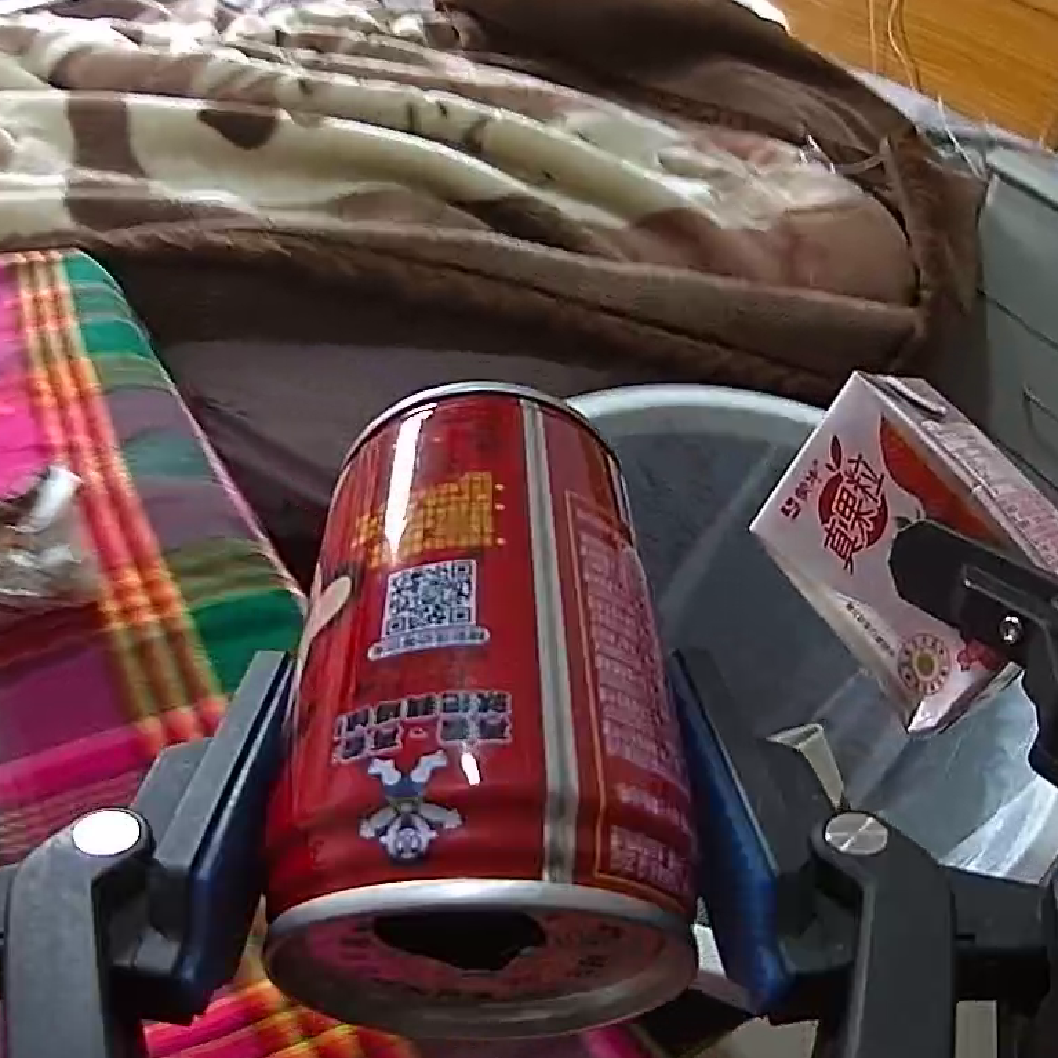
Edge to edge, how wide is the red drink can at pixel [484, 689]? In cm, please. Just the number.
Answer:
4.5
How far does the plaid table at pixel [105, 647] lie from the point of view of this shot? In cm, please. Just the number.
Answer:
22.9
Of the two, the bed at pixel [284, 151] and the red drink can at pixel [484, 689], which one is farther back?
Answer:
bed
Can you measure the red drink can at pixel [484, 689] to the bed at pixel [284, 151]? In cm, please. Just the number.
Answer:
66.1
